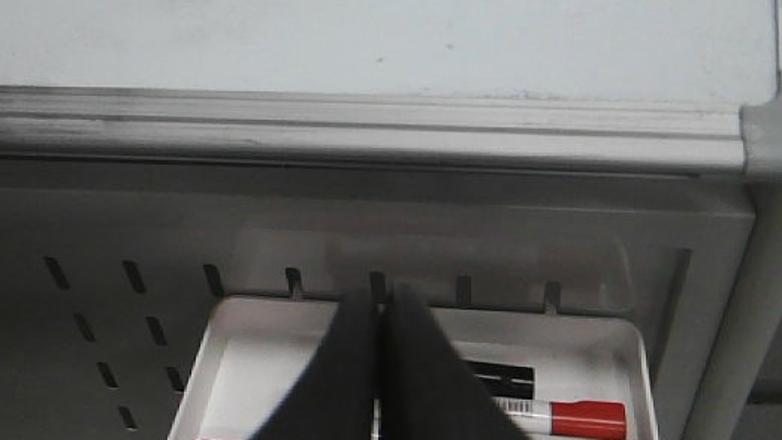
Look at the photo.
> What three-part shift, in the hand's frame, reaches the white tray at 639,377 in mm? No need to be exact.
110 millimetres right; 137 millimetres down; 164 millimetres forward
